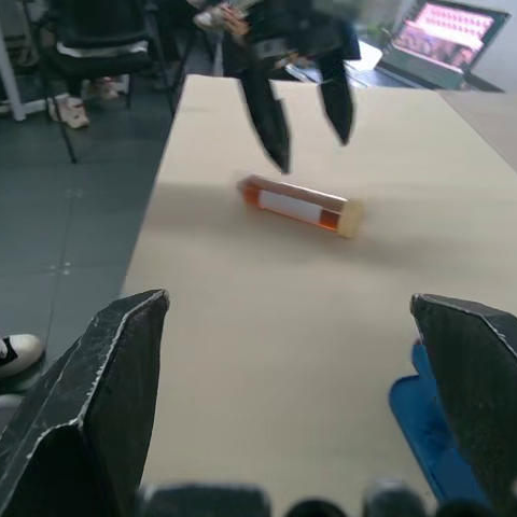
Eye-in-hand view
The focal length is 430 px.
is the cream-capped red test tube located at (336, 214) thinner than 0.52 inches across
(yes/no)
No

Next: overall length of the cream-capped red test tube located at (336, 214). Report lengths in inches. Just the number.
4.1

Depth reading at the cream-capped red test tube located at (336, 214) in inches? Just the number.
13.0

